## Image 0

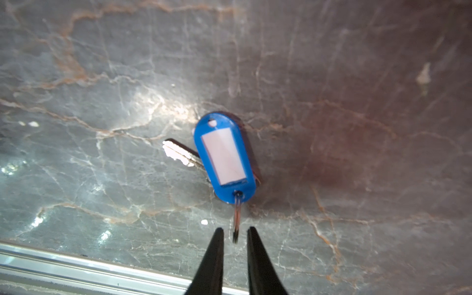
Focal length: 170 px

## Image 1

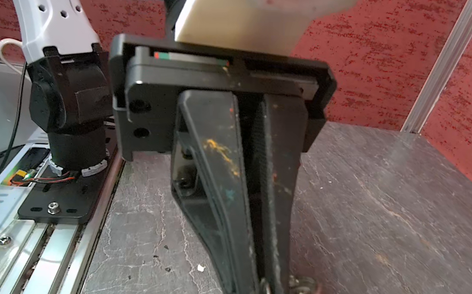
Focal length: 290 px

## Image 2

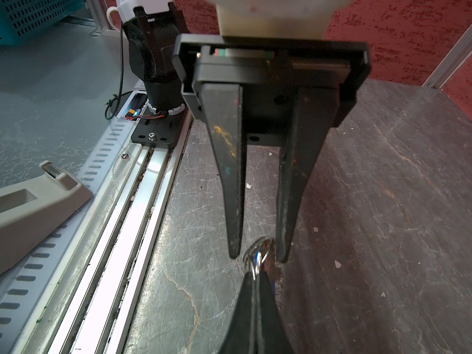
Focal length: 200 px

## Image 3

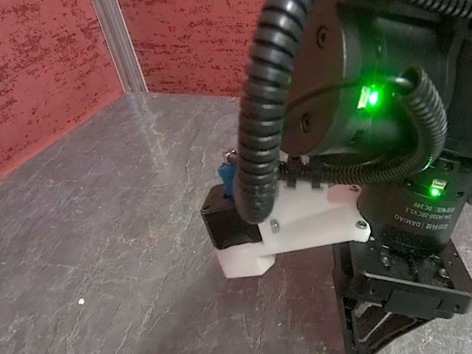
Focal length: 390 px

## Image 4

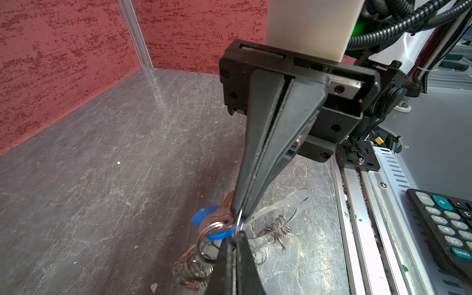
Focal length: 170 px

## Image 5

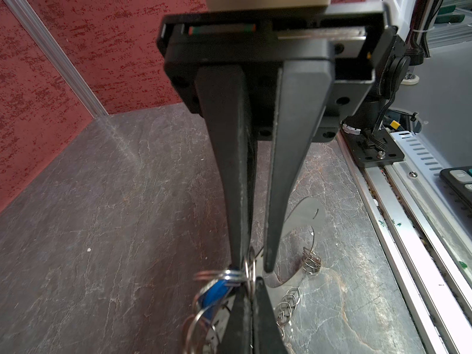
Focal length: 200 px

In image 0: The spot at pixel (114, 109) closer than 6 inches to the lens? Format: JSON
{"result": true}
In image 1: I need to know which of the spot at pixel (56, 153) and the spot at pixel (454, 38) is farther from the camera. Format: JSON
{"result": "spot at pixel (454, 38)"}
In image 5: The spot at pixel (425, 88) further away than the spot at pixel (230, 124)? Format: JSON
{"result": true}
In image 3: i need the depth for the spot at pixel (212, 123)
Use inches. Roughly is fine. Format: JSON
{"result_in": 27}
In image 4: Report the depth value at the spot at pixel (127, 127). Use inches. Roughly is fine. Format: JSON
{"result_in": 17}
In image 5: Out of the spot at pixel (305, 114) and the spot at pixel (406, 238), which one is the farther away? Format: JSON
{"result": "spot at pixel (406, 238)"}
